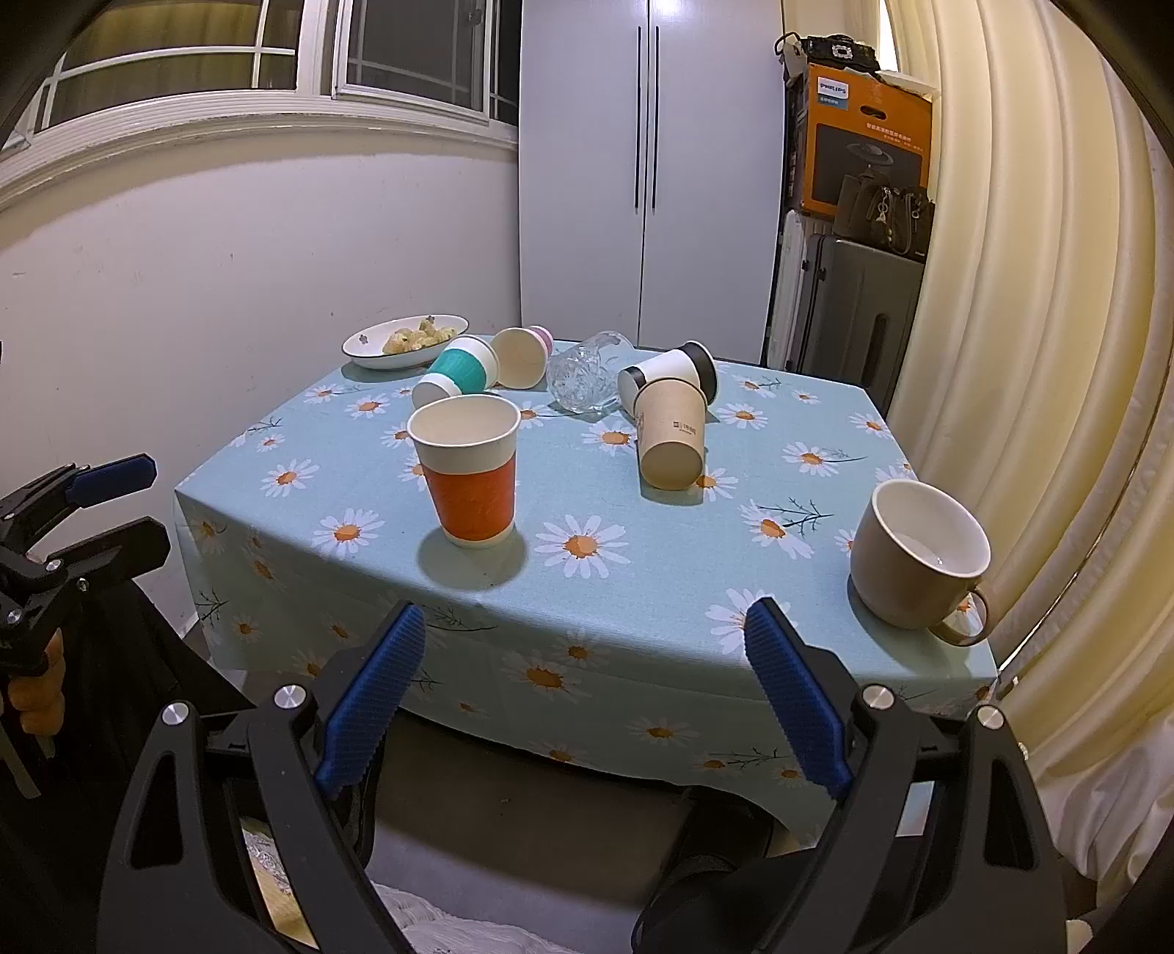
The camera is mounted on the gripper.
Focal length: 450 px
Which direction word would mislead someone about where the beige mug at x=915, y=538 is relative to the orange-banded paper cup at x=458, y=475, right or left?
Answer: left
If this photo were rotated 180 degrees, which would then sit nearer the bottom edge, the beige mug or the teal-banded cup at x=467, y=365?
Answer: the teal-banded cup
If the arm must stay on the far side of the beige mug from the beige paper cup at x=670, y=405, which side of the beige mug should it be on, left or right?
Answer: right
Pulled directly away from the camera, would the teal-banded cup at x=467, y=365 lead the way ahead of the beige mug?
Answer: yes
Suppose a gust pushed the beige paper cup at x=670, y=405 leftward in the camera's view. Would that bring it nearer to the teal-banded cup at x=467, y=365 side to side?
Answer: yes
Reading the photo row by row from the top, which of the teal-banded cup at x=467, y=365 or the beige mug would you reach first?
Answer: the teal-banded cup
